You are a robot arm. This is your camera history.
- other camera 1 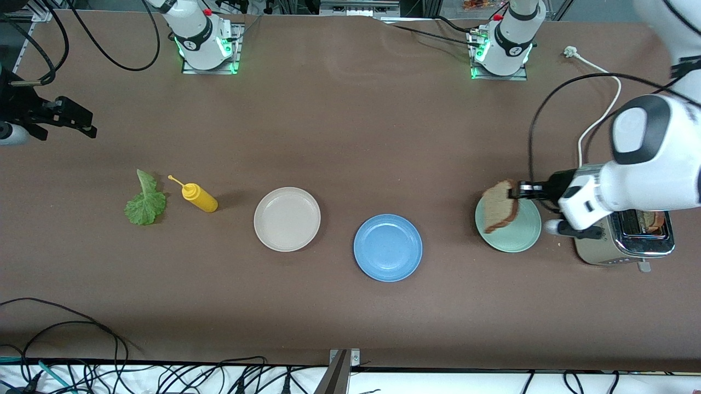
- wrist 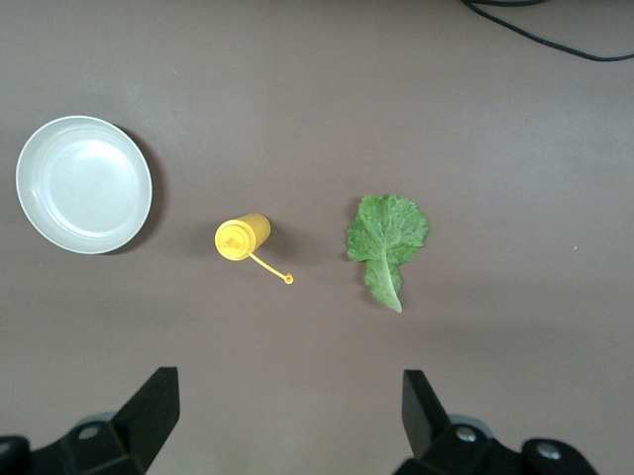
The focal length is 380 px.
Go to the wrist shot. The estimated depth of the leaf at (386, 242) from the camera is 560 mm.
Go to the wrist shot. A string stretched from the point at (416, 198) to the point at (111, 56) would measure 490 mm.
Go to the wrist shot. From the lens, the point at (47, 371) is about 622 mm away.
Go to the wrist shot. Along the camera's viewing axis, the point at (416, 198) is 573 mm out.
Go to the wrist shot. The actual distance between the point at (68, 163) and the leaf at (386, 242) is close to 485 mm.
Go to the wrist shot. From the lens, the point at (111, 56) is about 548 mm away.
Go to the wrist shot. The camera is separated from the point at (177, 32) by 542 mm.
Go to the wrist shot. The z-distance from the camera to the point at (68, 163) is 564 mm.
